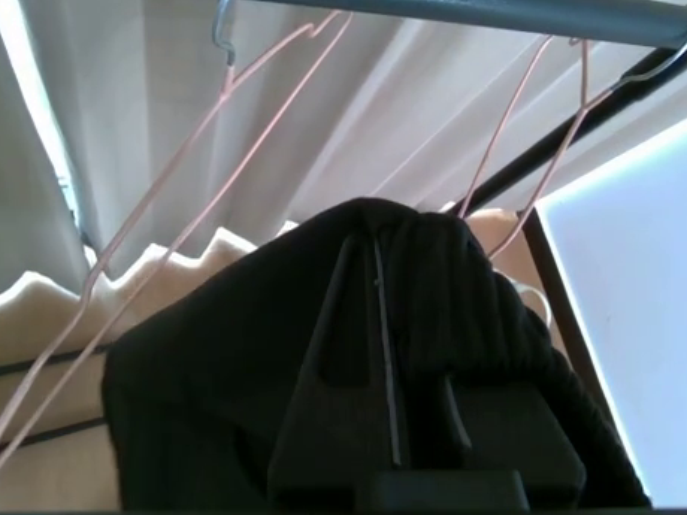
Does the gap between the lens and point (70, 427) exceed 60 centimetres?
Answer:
Yep
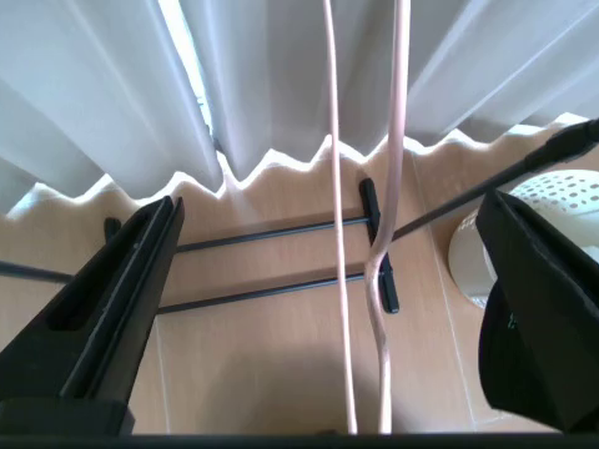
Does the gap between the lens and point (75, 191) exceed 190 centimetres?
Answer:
Nope
